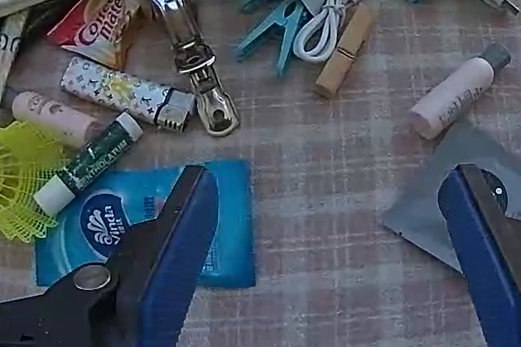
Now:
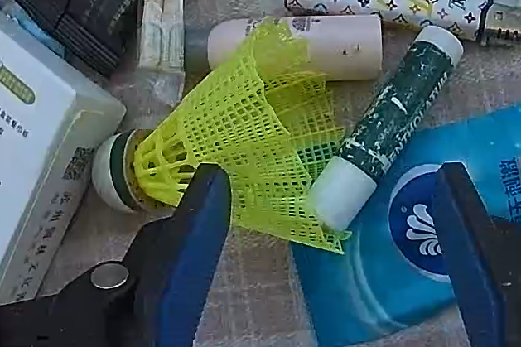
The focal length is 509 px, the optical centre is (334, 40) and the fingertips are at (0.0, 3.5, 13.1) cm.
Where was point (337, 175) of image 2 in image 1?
[52, 185]
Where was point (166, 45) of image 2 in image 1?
out of view
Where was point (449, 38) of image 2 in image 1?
[131, 121]
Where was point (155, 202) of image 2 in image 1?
out of view
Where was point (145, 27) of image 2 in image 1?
out of view
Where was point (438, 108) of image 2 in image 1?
[126, 160]
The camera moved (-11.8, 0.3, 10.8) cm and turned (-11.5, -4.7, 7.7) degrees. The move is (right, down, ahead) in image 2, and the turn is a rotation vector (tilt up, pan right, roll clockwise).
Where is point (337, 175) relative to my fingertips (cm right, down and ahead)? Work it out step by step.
Match in image 1: (52, 185)
Lens distortion: too large to triangulate
Estimated depth ≈ 13.7 cm
Right of the camera = (x - centre x) * depth / focal length = (337 - 334) * 13.7 / 509 = 0.1 cm
Down from the camera = (y - centre y) * depth / focal length = (175 - 40) * 13.7 / 509 = 3.6 cm
From the fingertips = (right, down, depth) - fingertips = (0.1, 3.6, 13.7) - (0.0, 3.5, 13.1) = (0.1, 0.1, 0.6) cm
Would the fingertips close on that exact spot? maybe
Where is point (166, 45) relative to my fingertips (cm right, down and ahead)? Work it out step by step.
Match in image 1: out of view, so can't triangulate
Estimated depth ≈ 15.1 cm
Right of the camera ≈ -5.2 cm
Down from the camera ≈ 0.2 cm
From the fingertips = (right, down, depth) - fingertips = (-5.2, 0.2, 15.1) - (0.0, 3.5, 13.1) = (-5.2, -3.3, 2.0) cm
Would the fingertips close on that exact spot? no
